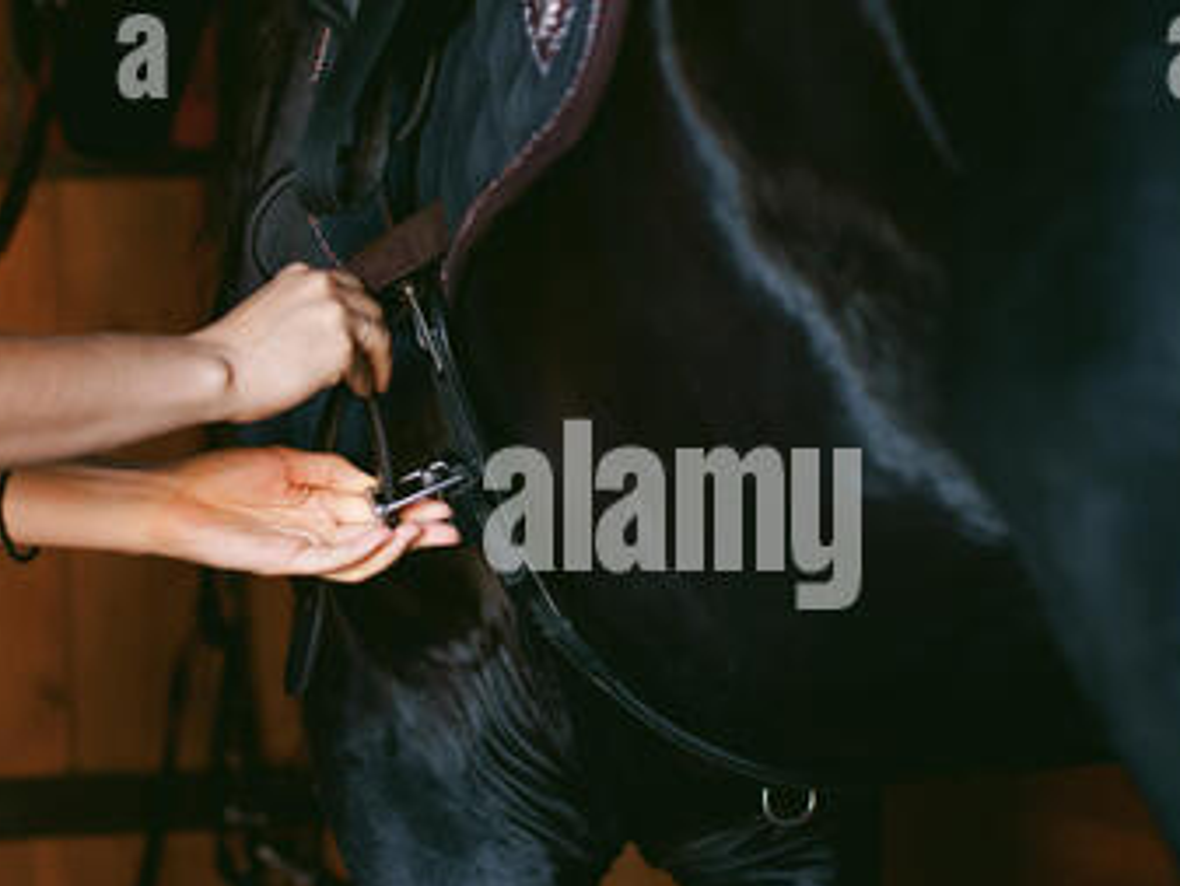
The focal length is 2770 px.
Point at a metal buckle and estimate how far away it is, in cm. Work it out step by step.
Location: (421, 488)
Opposite edges: (376, 509), (467, 471)
Size in the image = √((467 − 376)² + (509 − 471)²) = 99 px
Physical size ≈ 5.8 cm
Distance from the camera = focal length × physical size / size in the image = 2770 × 5.8 / 99 = 162.3 cm
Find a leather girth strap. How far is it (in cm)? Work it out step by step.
Location: (470, 502)
Opposite edges: (351, 264), (765, 782)
Size in the image = √((765 − 351)² + (782 − 264)²) = 663 px
Physical size ≈ 38.1 cm
Distance from the camera = focal length × physical size / size in the image = 2770 × 38.1 / 663 = 159.2 cm
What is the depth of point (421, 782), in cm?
177.2
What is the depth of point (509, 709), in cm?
172.9
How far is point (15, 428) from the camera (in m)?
1.468
